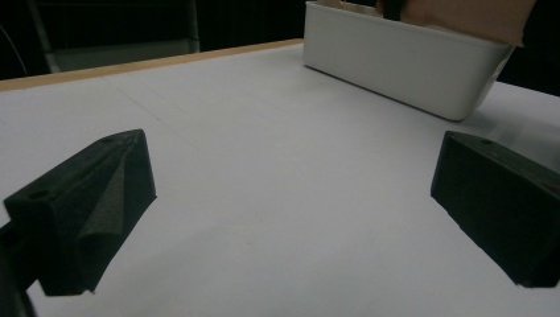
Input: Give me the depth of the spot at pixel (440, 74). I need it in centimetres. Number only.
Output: 32.9
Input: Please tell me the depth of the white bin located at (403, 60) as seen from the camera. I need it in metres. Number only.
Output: 0.351
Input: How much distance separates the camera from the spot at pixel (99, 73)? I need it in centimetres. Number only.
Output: 41.9
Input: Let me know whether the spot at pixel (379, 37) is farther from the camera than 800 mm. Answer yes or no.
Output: no
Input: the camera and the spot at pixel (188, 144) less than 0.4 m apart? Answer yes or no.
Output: yes
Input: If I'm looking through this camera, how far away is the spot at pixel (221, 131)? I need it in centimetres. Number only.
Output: 27.8
